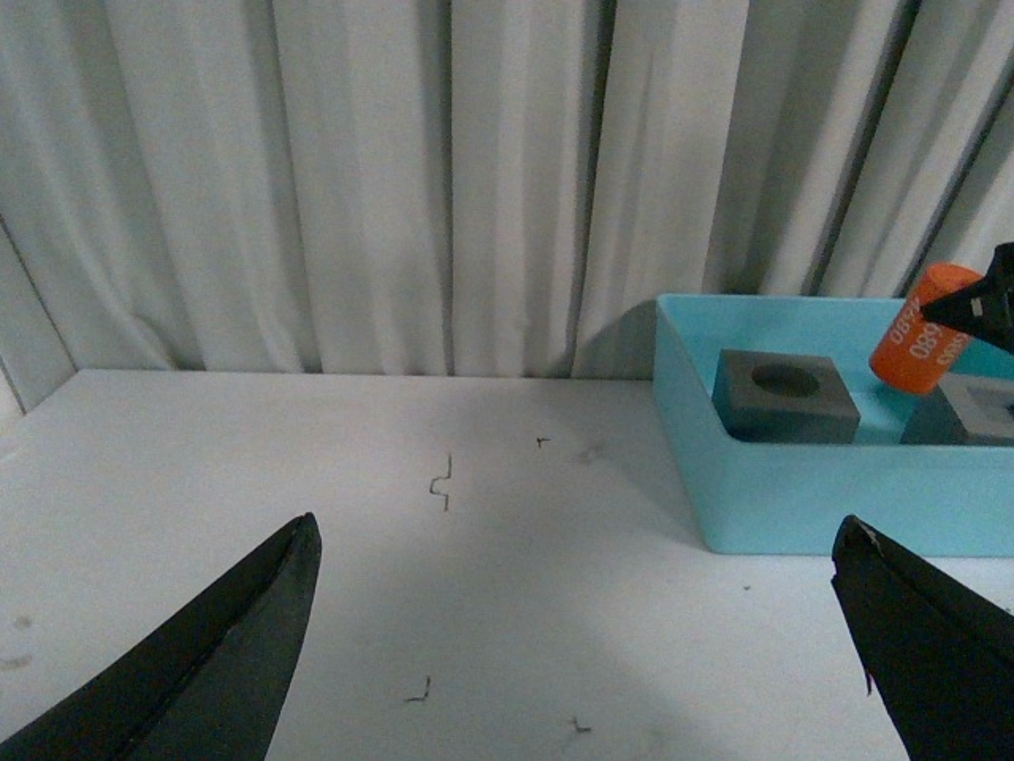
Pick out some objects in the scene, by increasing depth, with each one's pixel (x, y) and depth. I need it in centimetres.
dark gray block: [962, 409], 46.3 cm
dark gray block: [758, 397], 47.4 cm

